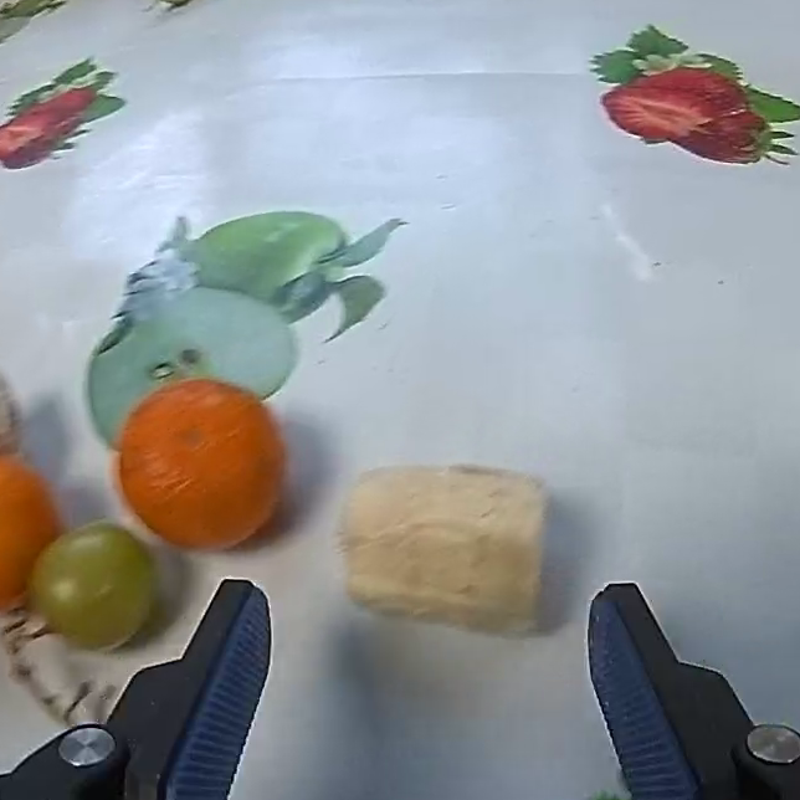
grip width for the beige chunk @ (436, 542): 3.6 centimeters
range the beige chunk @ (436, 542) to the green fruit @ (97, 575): 6.7 centimeters
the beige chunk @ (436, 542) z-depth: 13.0 centimeters
